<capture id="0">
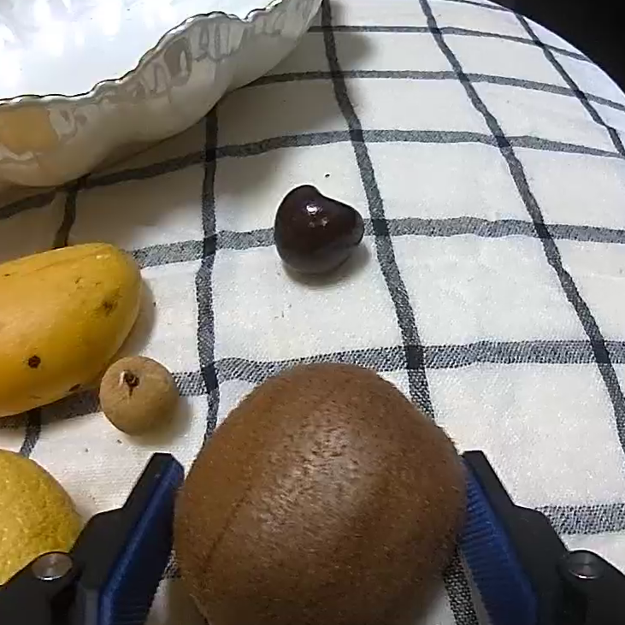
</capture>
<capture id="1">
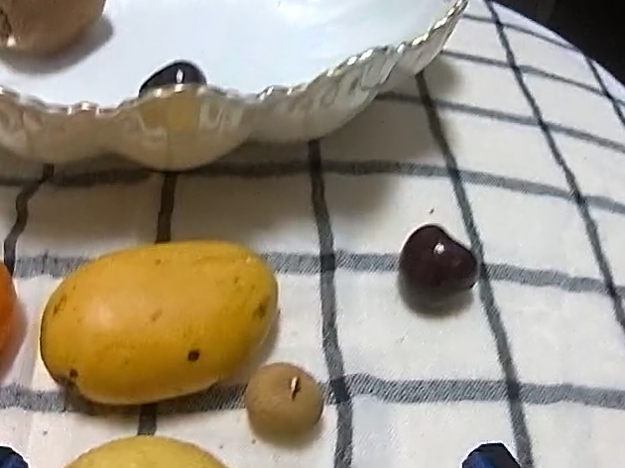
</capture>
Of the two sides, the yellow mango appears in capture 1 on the left.
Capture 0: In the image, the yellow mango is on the left.
